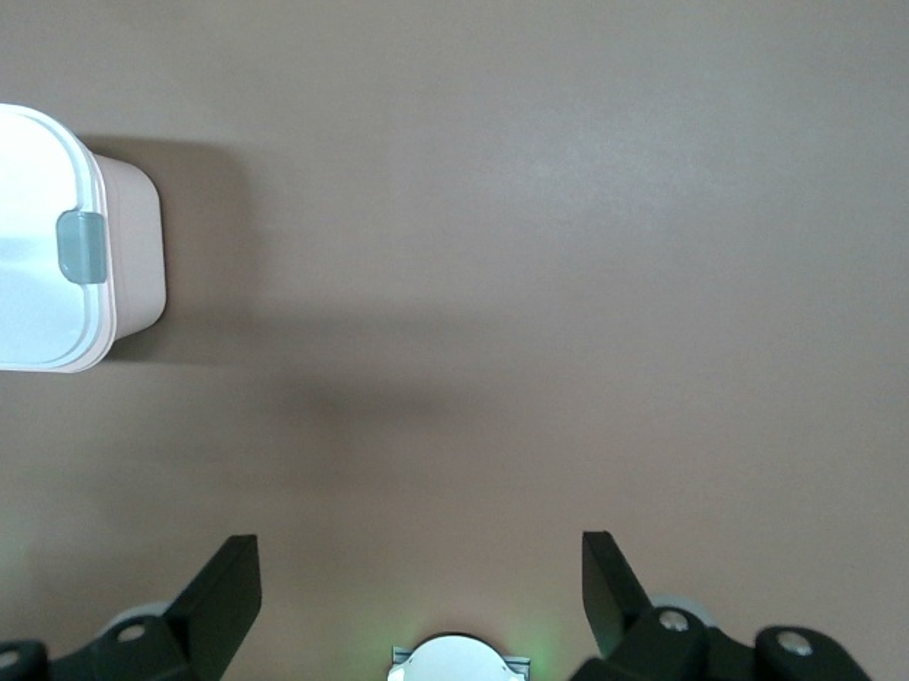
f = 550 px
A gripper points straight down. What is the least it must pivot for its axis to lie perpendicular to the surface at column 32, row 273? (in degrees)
3
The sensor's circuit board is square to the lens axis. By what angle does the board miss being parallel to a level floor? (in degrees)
13
